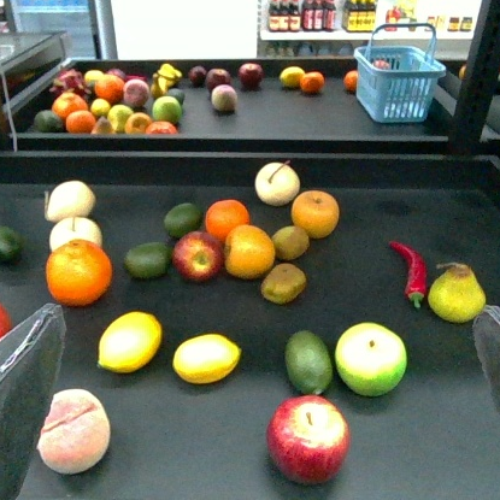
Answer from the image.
Operator: What's the fingertip-to-target distance if the target is the red apple?
A) 42.2 centimetres B) 273.0 centimetres C) 146.5 centimetres D) 78.6 centimetres
Robot: A
